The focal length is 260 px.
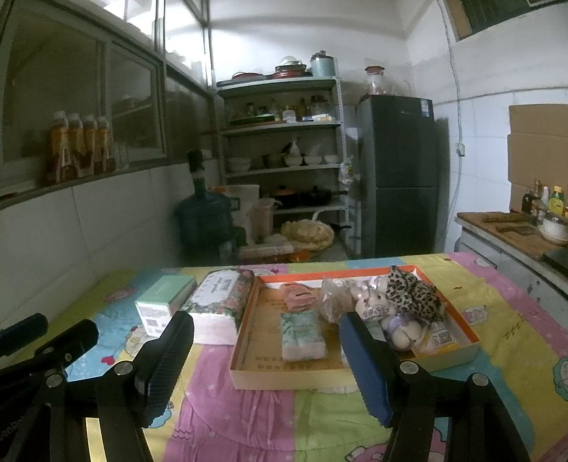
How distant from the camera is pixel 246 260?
117.5 centimetres

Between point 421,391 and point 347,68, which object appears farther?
point 347,68

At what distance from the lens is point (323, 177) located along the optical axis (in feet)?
7.578

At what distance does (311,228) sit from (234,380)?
1.197 m

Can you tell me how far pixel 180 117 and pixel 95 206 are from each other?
3.718 feet

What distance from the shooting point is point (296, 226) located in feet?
4.826

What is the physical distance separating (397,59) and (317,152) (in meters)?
1.390

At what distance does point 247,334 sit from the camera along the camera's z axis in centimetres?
33.1

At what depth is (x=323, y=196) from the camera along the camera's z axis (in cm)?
216.4

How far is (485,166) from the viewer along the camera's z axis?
1.397 metres

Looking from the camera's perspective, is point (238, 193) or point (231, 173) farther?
point (231, 173)

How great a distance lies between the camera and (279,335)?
34.0 centimetres

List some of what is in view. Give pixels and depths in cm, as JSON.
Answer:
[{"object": "leopard-print scrunchie", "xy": [412, 291], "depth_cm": 30.1}, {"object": "desk", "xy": [274, 430], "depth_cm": 19.7}, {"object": "shallow tray", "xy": [246, 337], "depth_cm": 32.5}, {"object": "plush pig", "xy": [394, 325], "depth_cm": 28.9}]

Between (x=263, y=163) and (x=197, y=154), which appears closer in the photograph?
(x=197, y=154)

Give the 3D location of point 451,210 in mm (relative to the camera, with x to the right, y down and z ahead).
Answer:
(1462, -193, 1919)

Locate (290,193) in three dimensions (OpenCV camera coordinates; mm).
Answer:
(59, -313, 2170)

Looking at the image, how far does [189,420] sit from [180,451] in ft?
0.137

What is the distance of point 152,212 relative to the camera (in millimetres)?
926
